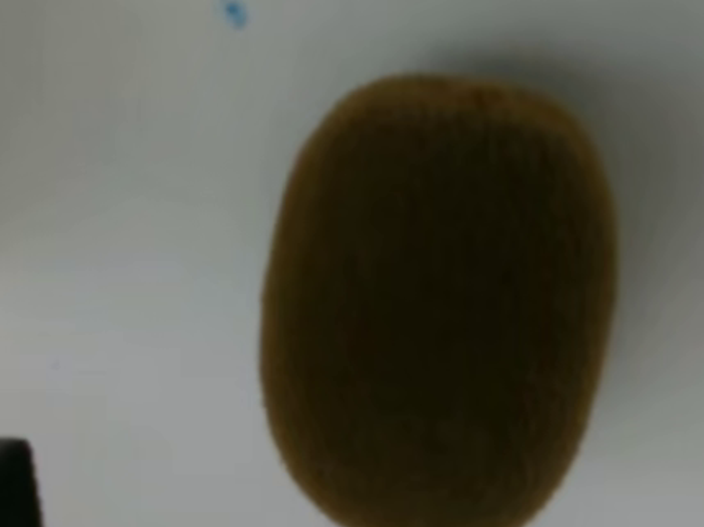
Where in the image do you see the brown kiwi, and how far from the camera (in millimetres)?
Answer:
(x=435, y=312), 138mm
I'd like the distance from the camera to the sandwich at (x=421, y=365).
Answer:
I can't tell, because I don't see any sandwich.
